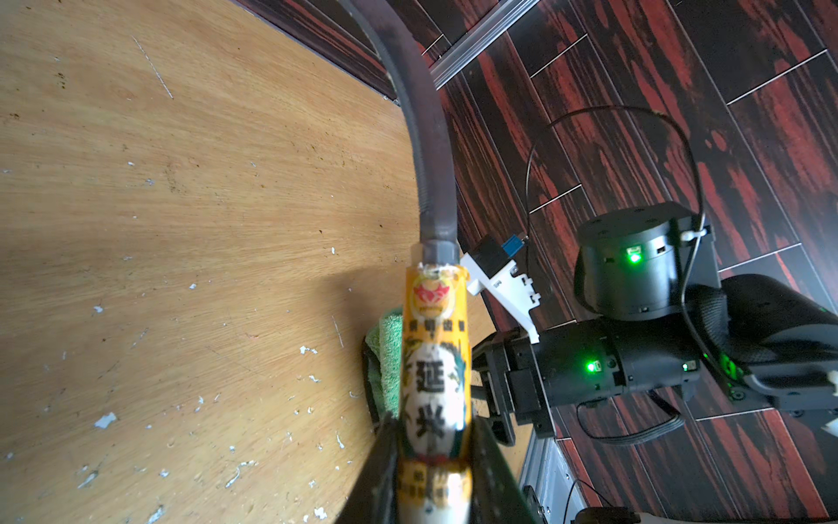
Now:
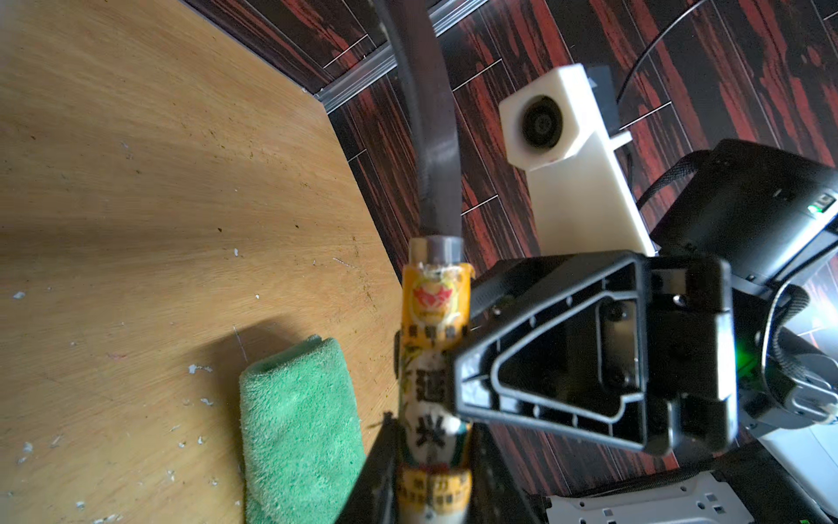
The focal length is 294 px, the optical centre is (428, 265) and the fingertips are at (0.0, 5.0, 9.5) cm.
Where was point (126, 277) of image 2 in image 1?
[257, 273]
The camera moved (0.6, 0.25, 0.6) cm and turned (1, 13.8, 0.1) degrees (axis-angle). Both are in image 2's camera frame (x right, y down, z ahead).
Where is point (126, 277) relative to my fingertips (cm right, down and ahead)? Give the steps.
Match in image 1: (257, 273)
Lens distortion: small
With the camera's turn undone = (257, 273) rotated by (-1, -13.8, -0.1) degrees = (144, 281)
Parallax in x = 144 - 126 = 18 px
Pixels from centre = 144 - 428 = -284 px
Depth = (focal length * move right - pixels from centre * move ahead) / parallax = (294 * 0.6 - (-284) * 0.6) / 18 = (176.4 - (-170.4)) / 18 = 346.8 / 18 = 19.3 cm
Right of the camera: about -20.0 cm
Down from the camera: about 0.7 cm
From the fingertips = (right, down, depth) - fingertips = (-20.0, 0.7, 19.3) - (0.0, 5.0, 9.5) = (-20.0, -4.3, 9.8) cm
Would the fingertips close on that exact spot? no
